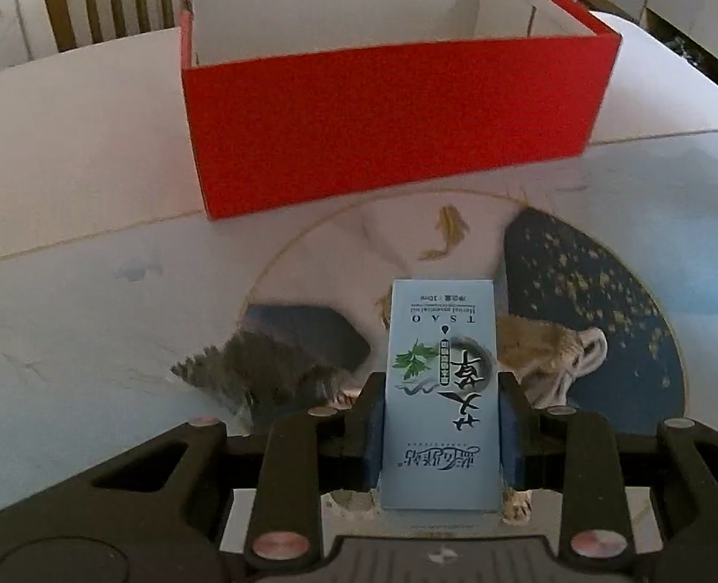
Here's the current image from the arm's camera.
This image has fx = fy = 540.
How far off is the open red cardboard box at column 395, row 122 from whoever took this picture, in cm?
The open red cardboard box at column 395, row 122 sits about 31 centimeters away.
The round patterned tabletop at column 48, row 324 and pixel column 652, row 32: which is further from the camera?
I think pixel column 652, row 32.
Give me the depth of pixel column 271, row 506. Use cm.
Close to 7 centimeters.
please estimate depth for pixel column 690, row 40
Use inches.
Looks like 79 inches.
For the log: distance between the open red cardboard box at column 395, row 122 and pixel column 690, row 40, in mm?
That's roughly 2513 millimeters.
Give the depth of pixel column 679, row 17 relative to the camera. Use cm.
Maybe 199 centimeters.
